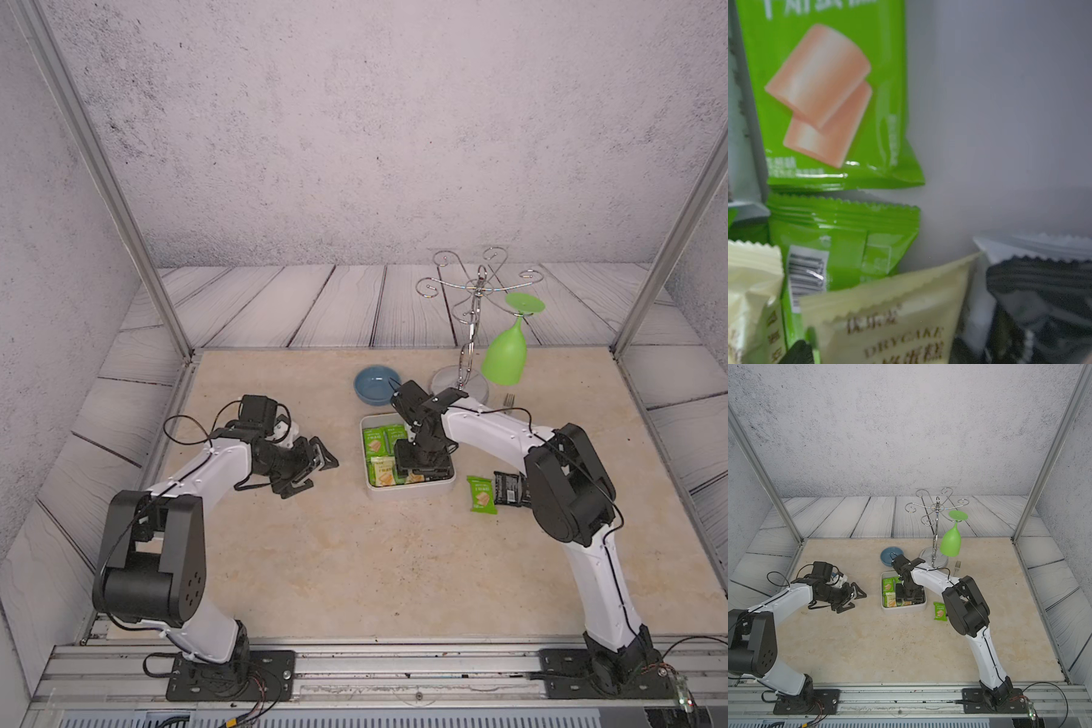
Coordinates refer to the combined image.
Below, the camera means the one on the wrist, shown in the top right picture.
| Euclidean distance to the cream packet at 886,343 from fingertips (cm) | 2.5 |
